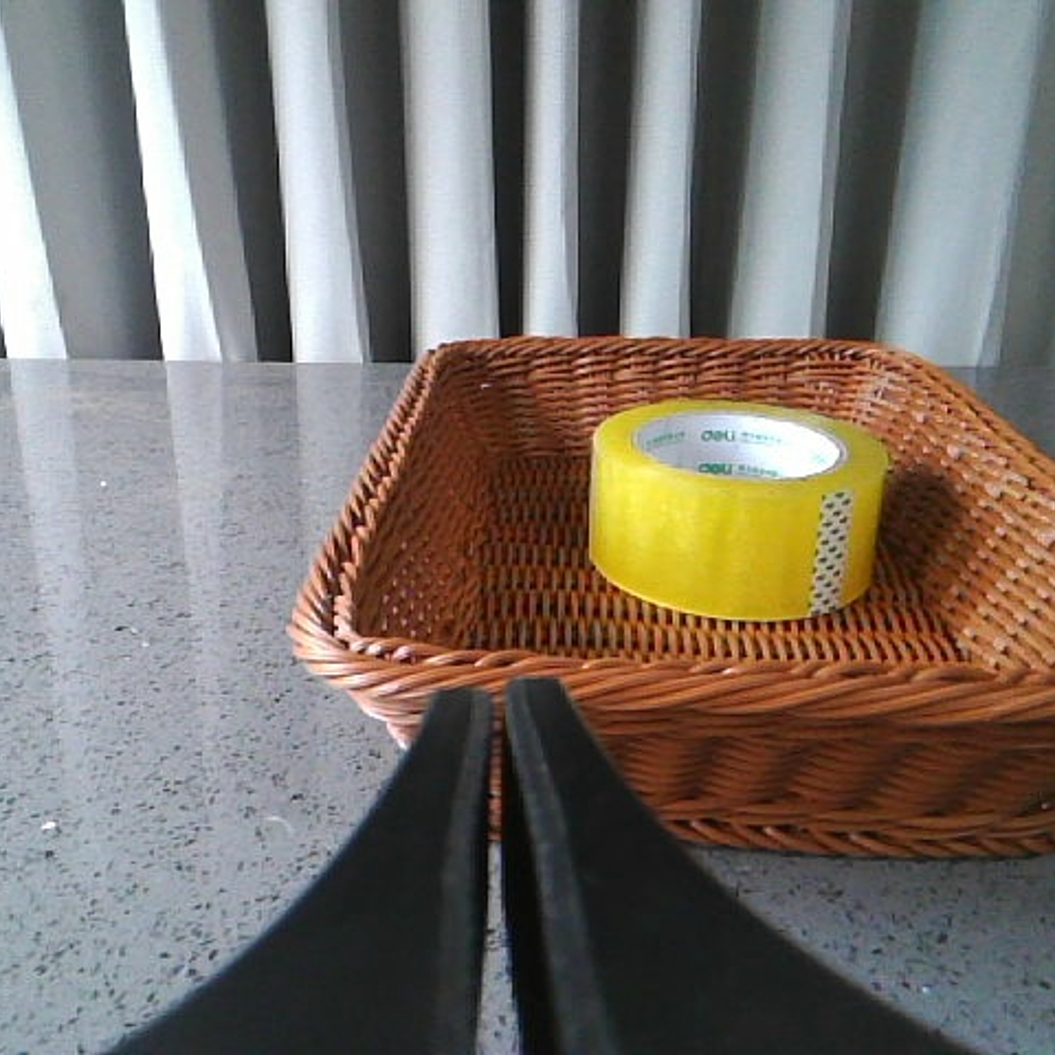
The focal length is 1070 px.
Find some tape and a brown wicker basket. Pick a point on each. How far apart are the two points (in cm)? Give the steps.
Tape: pixel (735, 511), depth: about 36.9 cm
Brown wicker basket: pixel (1029, 649), depth: about 33.8 cm
Difference in the image plane: about 9.5 cm
Depth difference = 36.9 - 33.8 = 3.1 cm
Distance = sqrt(difference in the image plane^2 + depth difference^2) = sqrt(9.5^2 + 3.1^2) = 10.0 cm
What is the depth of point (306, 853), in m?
0.29
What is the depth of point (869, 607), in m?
0.40
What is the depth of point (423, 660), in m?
0.26
